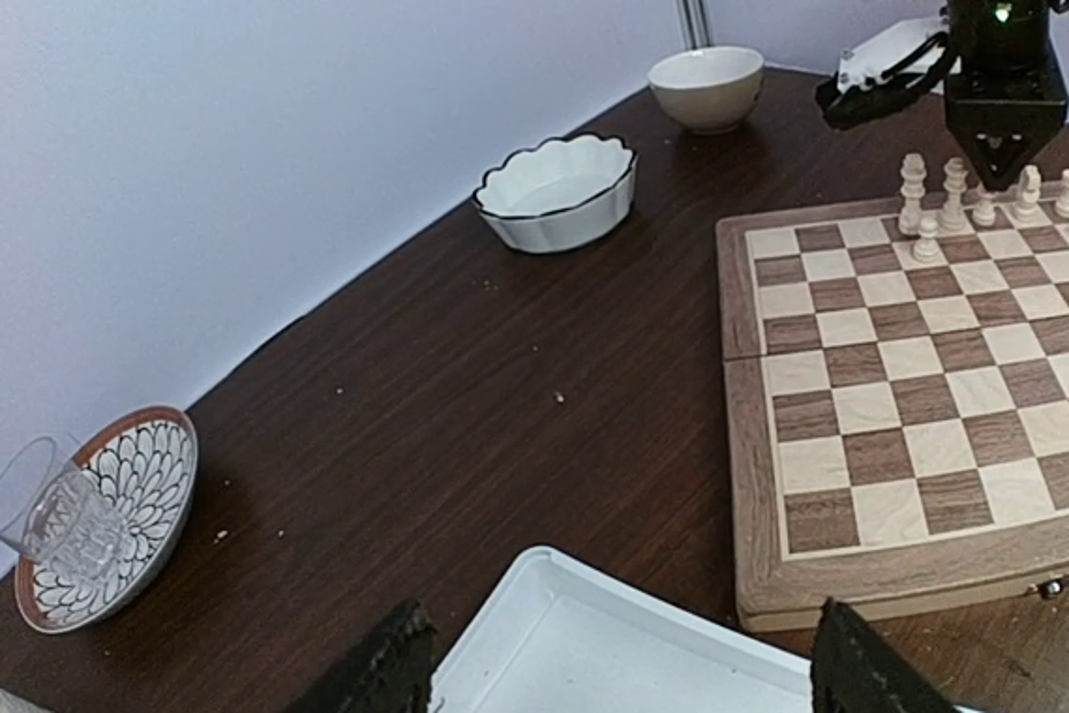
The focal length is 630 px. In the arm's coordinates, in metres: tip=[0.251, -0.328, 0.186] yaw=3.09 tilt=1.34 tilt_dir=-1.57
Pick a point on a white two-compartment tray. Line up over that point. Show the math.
White two-compartment tray: pixel (572, 657)
Spot straight below the gripper: below the image
Gap right in the image ≈ -0.061 m
Gap up in the image ≈ 0.063 m
Image right, in the arm's axes = (cos(yaw), sin(yaw)) = (cos(3.09), sin(3.09)) = (-0.999, 0.052)
Image up, in the arm's axes = (-sin(yaw), cos(yaw)) = (-0.052, -0.999)
Move = gap right × image right + gap up × image up = -0.061 × (-0.999, 0.052) + 0.063 × (-0.052, -0.999) = (0.058, -0.066) m
Target = tip + move = (0.251, -0.328) + (0.058, -0.066) = (0.309, -0.394) m
Length of the move = √(0.058² + (-0.066)²) = 0.088 m
Lined up before the move (within 0.02 m)? 0.088 ≥ 0.02, so no
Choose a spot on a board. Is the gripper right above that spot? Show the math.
Board: pixel (964, 428)
Spot straight below the gripper: below the image
Gap right in the image ≈ 0.133 m
Gap up in the image ≈ 0.138 m
Image right, in the arm's axes = (cos(yaw), sin(yaw)) = (cos(3.09), sin(3.09)) = (-0.999, 0.052)
Image up, in the arm's axes = (-sin(yaw), cos(yaw)) = (-0.052, -0.999)
Move = gap right × image right + gap up × image up = 0.133 × (-0.999, 0.052) + 0.138 × (-0.052, -0.999) = (-0.140, -0.131) m
Target = tip + move = (0.251, -0.328) + (-0.140, -0.131) = (0.111, -0.459) m
Length of the move = √((-0.140)² + (-0.131)²) = 0.192 m
Lined up (within 0.02 m)? 0.192 ≥ 0.02, so no
